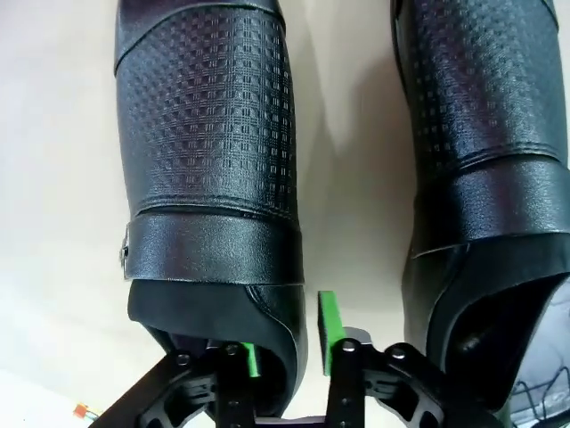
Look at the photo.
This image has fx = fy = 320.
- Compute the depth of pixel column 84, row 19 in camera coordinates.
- I'd estimate 13.7 cm.
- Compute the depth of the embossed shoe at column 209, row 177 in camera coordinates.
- I'd estimate 11.2 cm.
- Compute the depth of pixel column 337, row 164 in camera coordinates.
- I'd estimate 17.2 cm.
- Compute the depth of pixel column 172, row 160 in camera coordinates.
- I'd estimate 11.7 cm.
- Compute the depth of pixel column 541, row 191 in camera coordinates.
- I'd estimate 8.8 cm.
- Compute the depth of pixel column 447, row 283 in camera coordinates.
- I'd estimate 10.7 cm.
